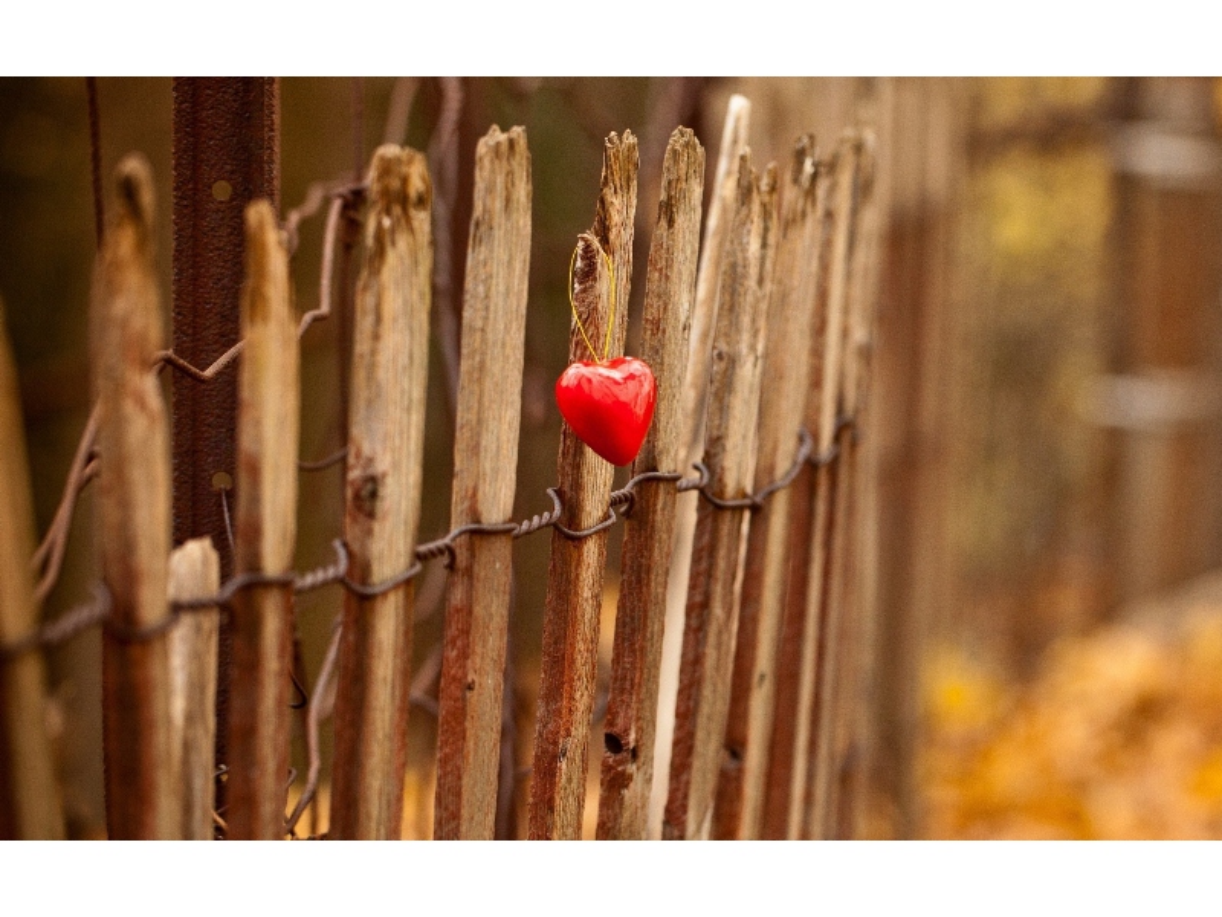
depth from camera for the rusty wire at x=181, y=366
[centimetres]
About 87.0 cm

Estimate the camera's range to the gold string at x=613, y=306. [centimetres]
About 89.4 cm

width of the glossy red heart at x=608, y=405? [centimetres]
About 5.0 cm

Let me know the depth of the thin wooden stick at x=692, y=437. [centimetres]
About 101.1 cm

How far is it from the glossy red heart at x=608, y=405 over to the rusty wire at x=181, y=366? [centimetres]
About 22.3 cm

